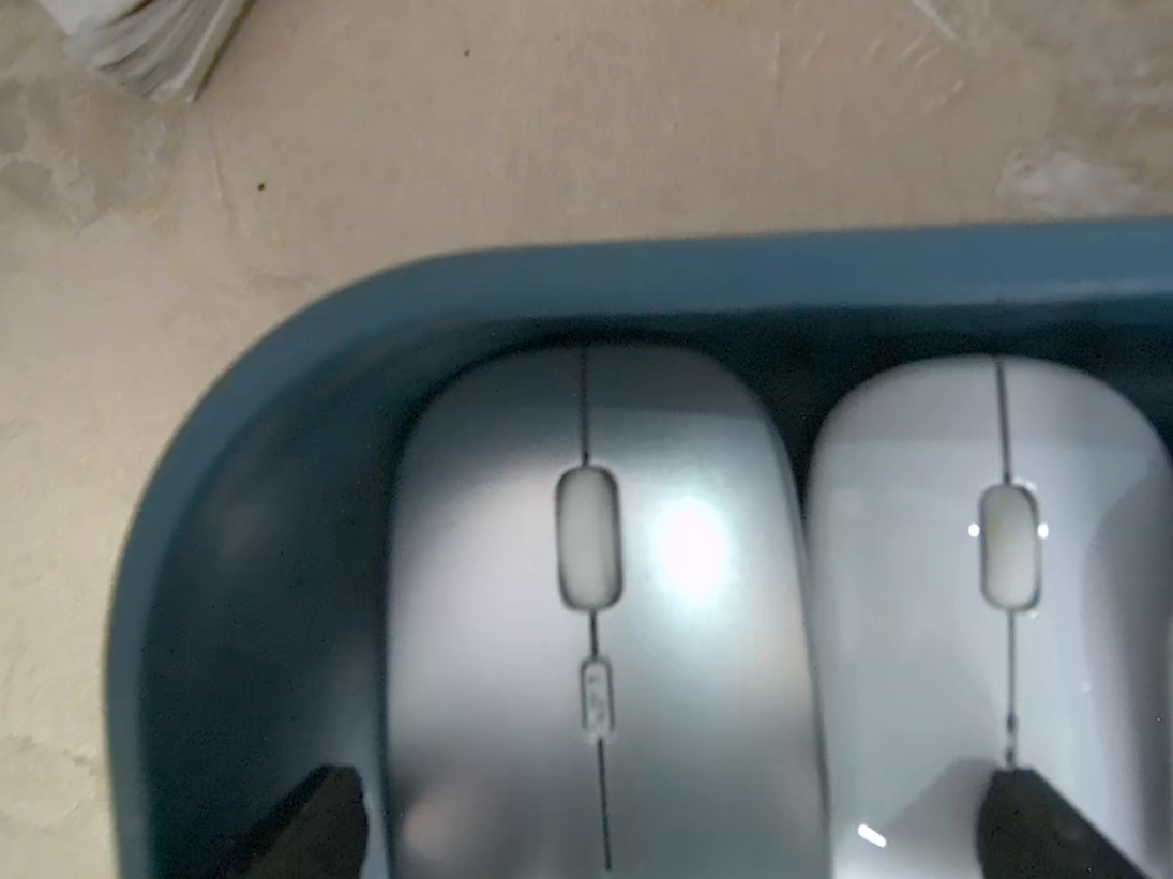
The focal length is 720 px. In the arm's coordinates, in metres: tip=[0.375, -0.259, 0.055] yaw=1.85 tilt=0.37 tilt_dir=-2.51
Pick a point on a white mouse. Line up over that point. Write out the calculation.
White mouse: at (995, 518)
Spot straight below the gripper: (706, 670)
Error right in the picture ≈ 0.040 m
Error up in the picture ≈ 0.035 m
Picture right, in the arm's axes = (cos(yaw), sin(yaw)) = (cos(1.85), sin(1.85)) = (-0.276, 0.961)
Picture up, in the arm's axes = (-sin(yaw), cos(yaw)) = (-0.961, -0.276)
Move = error right × picture right + error up × picture up = 0.040 × (-0.276, 0.961) + 0.035 × (-0.961, -0.276) = (-0.045, 0.029) m
New position = tip + move = (0.375, -0.259) + (-0.045, 0.029) = (0.330, -0.230) m
Length of the move = √((-0.045)² + 0.029²) = 0.054 m
Lined up before moving (within 0.02 m)? 0.054 ≥ 0.02, so no
